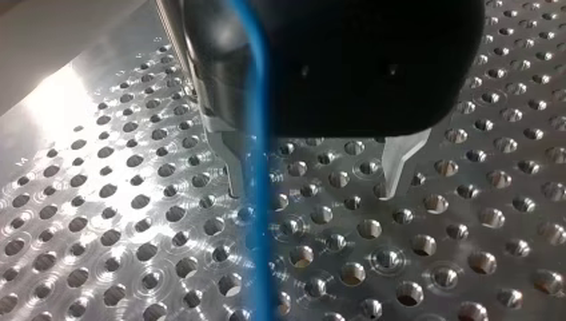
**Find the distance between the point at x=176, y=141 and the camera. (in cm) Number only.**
20.9

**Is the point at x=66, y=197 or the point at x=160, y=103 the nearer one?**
point at x=66, y=197

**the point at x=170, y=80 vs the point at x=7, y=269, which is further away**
point at x=170, y=80

